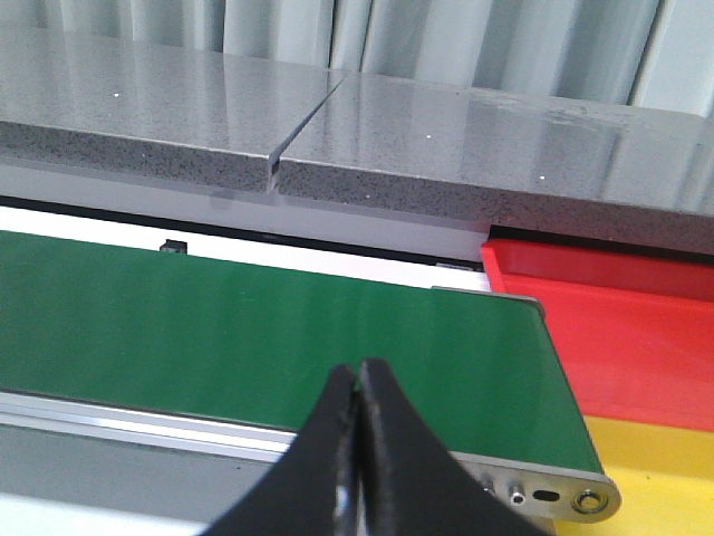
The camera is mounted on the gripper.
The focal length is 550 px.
Euclidean pixel 99,31–pixel 71,18 (cm) = 5.8
pixel 99,31 depth from viewpoint (cm) = 121.2
pixel 71,18 depth (from camera) (cm) = 119.0
estimated depth of pixel 376,341 (cm) = 32.3
spatial distance pixel 653,101 to pixel 508,20 (cm) = 32.3
estimated depth of pixel 315,252 (cm) = 56.7
